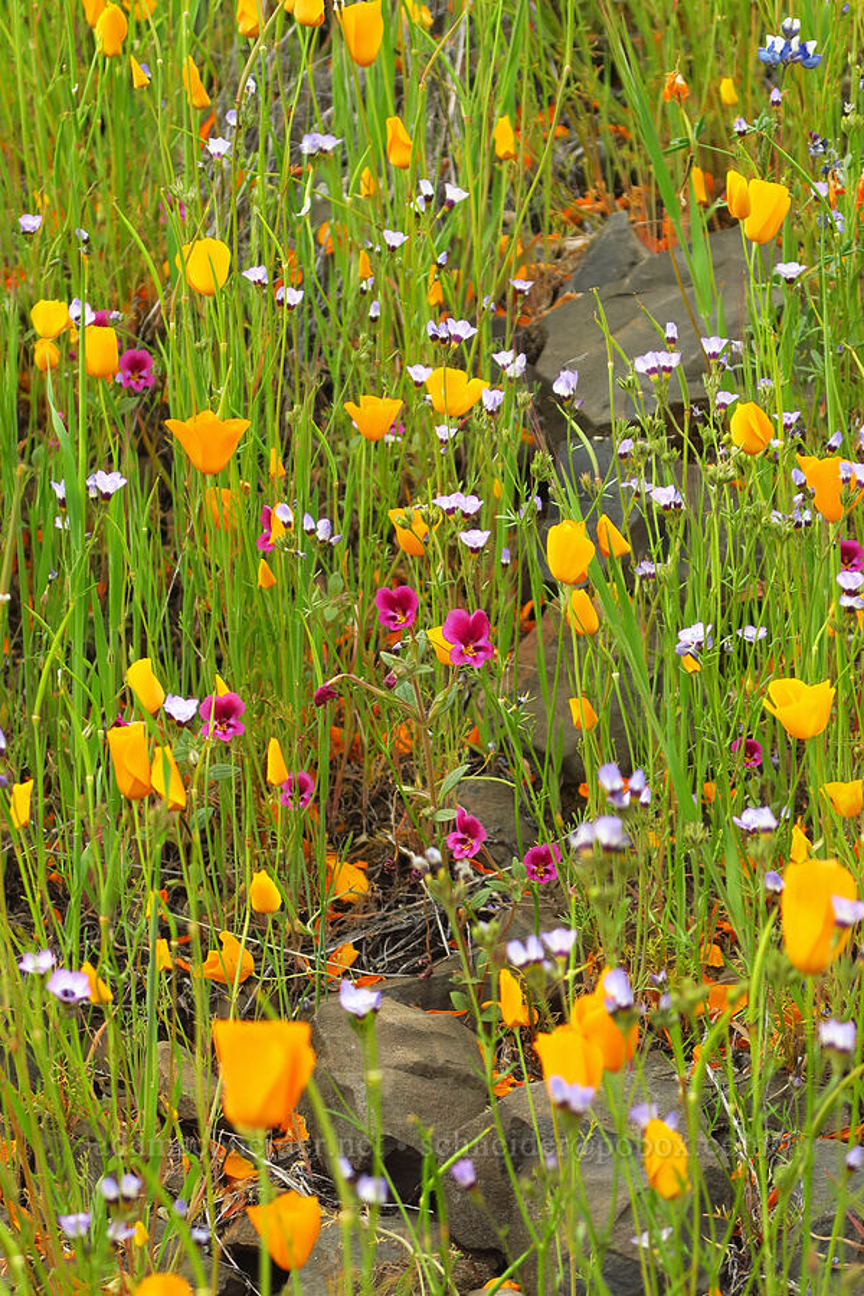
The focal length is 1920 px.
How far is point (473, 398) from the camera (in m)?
0.897
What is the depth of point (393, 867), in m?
0.951
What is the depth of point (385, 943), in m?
0.913
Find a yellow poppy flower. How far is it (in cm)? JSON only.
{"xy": [262, 1070], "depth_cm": 54.5}
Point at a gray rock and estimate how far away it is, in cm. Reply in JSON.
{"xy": [635, 323], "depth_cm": 114.1}
